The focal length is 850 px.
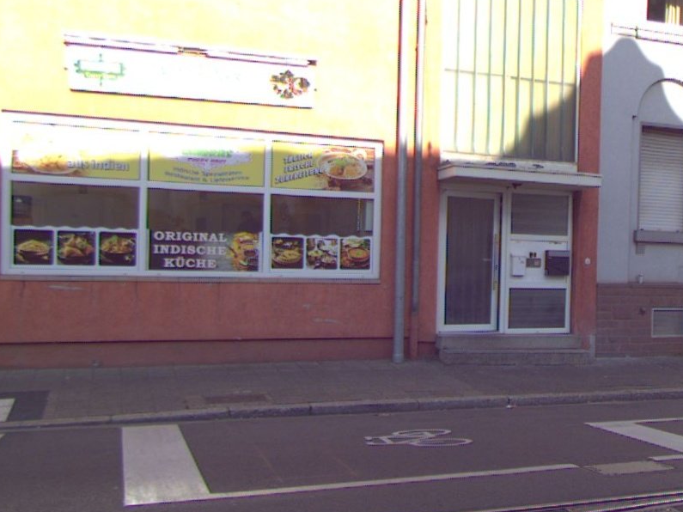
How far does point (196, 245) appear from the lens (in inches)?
444

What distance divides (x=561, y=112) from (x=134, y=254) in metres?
6.31

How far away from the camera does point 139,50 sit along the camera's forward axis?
36.0ft

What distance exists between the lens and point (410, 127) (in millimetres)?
11761

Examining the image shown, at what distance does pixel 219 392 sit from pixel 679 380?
5729mm

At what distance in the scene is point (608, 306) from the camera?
12601 millimetres

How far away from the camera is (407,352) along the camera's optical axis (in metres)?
11.8

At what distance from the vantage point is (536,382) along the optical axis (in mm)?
10139

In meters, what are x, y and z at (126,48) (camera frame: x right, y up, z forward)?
(-2.53, 2.41, 10.94)

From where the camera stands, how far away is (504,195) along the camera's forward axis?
1231cm

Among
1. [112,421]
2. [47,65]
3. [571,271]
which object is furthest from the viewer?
[571,271]

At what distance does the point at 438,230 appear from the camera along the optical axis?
39.7 feet

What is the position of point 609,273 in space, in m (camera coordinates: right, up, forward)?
(4.15, -0.26, 12.68)

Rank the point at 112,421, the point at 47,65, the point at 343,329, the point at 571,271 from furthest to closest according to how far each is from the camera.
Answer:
the point at 571,271
the point at 343,329
the point at 47,65
the point at 112,421

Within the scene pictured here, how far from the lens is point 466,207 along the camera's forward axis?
40.0 feet

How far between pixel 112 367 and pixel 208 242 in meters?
1.86

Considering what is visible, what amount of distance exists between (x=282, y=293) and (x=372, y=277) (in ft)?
4.05

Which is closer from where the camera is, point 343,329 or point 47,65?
point 47,65

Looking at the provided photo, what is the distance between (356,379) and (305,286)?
192 centimetres

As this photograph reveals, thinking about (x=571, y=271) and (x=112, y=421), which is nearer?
(x=112, y=421)

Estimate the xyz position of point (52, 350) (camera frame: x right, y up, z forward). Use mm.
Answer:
(-3367, -1086, 10872)

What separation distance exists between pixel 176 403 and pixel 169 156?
11.3ft

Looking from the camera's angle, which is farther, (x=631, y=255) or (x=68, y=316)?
(x=631, y=255)
